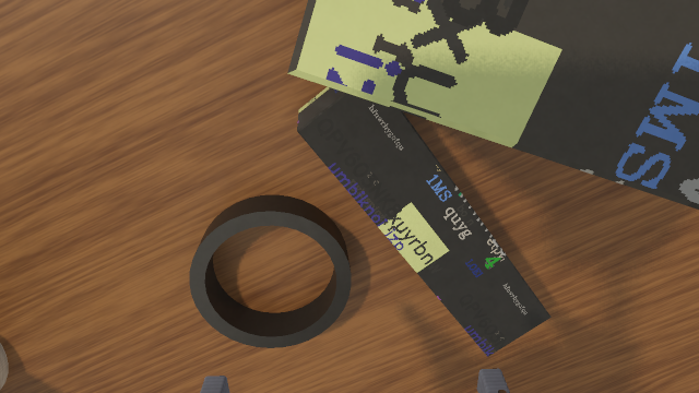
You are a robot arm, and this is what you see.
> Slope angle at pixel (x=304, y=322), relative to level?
89 deg.
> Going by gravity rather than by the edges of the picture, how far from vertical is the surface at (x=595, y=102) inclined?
90 deg.
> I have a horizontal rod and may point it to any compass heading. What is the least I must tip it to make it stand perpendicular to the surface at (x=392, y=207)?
90 deg.
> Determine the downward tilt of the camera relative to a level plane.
67 deg.
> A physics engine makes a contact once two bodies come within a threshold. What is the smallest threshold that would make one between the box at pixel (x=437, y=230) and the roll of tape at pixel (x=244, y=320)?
2.8 cm.
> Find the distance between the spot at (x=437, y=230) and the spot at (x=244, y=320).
13.7 cm.
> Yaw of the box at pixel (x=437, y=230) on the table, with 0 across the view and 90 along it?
53 deg.
